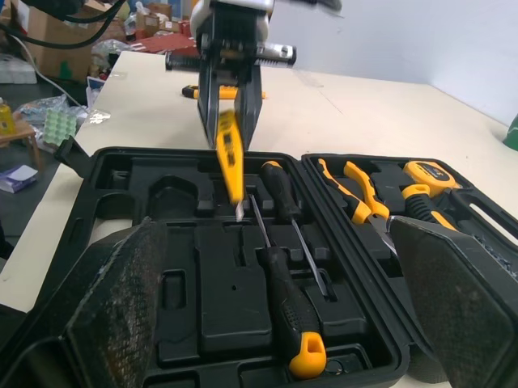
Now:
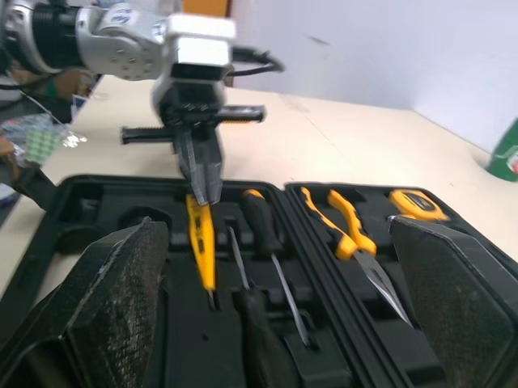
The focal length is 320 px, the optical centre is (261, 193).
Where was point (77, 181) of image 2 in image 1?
[108, 153]
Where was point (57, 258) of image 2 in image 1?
[96, 222]
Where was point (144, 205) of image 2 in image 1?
[171, 175]
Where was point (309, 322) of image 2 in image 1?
[327, 279]
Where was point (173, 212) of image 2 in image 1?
[198, 181]
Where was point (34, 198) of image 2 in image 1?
[73, 167]
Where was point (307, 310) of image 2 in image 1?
[325, 268]
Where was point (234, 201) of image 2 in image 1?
[254, 172]
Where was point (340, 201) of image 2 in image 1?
[356, 171]
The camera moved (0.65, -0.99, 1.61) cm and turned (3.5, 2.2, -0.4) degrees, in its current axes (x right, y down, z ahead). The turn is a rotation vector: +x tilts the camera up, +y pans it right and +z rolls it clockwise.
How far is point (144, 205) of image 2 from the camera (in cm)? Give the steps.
Match in image 1: (171, 175)
Lens distortion: small
With the camera's turn undone = (171, 175) rotated by (-3.5, -2.2, 0.4) degrees = (158, 194)
Parallax in x = 158 − 144 = 14 px
Pixels from centre = 158 − 261 = -103 px
Depth = (focal length × move right − pixels from centre × move ahead) ÷ parallax = (320 × 0.65 − (-103) × 1.61) ÷ 14 = (208 − (-165.83)) ÷ 14 = 373.83 ÷ 14 = 26.7 cm
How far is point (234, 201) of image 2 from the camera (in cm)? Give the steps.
Match in image 1: (254, 172)
Lens distortion: small
With the camera's turn undone = (254, 172) rotated by (-3.5, -2.2, 0.4) degrees = (242, 191)
Parallax in y = 191 − 201 = -10 px
Pixels from centre = 191 − 193 = -2 px
Depth = (focal length × move down − pixels from centre × move ahead) ÷ parallax = (320 × (-0.99) − (-2) × 1.61) ÷ (-10) = (-316.8 − (-3.22)) ÷ (-10) = -313.58 ÷ (-10) = 31.4 cm
